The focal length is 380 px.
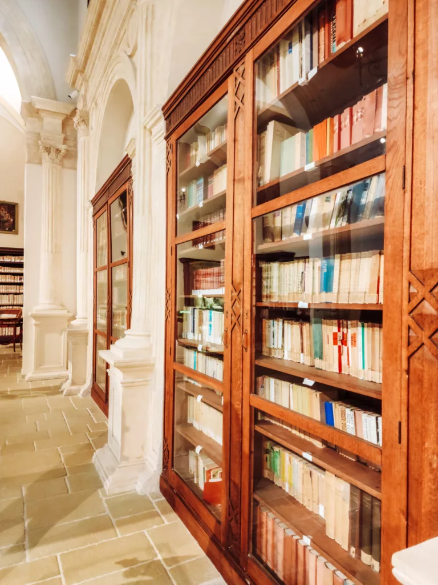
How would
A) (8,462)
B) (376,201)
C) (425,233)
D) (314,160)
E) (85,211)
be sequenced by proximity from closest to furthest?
(425,233), (376,201), (314,160), (8,462), (85,211)

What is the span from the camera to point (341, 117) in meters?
1.41

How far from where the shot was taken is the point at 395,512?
1063mm

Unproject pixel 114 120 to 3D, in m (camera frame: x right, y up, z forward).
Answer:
(-1.37, 2.24, 4.91)

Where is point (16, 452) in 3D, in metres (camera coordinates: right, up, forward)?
(-1.81, -1.42, 3.34)

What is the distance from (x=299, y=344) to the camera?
1.58m

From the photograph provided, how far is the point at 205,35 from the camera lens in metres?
2.76

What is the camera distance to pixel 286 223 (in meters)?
1.60

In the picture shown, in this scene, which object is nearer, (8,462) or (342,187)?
(342,187)

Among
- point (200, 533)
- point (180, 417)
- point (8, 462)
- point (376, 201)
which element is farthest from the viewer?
point (8, 462)

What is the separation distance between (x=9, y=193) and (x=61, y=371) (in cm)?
610

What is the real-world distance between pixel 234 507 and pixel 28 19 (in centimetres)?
771

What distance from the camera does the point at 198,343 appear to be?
7.72ft

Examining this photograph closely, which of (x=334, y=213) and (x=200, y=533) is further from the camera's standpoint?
(x=200, y=533)

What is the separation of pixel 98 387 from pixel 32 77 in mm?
5272

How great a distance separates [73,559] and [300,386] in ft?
5.25

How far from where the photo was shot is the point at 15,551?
207cm

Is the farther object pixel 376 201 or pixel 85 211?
pixel 85 211

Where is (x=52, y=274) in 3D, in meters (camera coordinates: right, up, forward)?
(-2.85, 0.31, 6.43)

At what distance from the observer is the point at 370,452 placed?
1.16 m

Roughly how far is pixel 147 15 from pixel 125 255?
6.72 ft

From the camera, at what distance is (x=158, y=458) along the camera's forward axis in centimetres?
270

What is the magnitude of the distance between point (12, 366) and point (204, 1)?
6.75 metres
